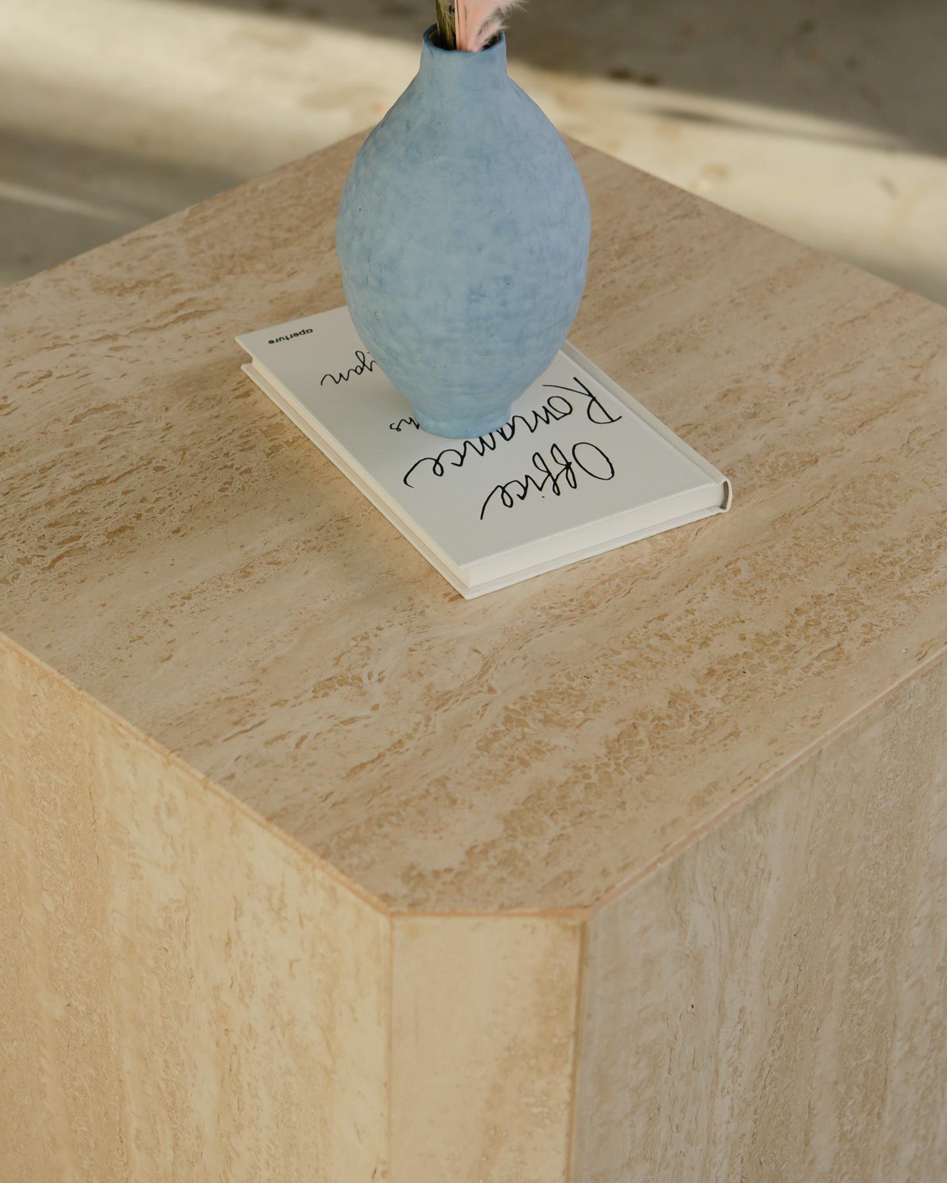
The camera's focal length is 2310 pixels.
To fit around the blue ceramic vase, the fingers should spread 12.6 cm.
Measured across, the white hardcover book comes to 14.3 cm.
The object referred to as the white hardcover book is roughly 26.7 cm long.
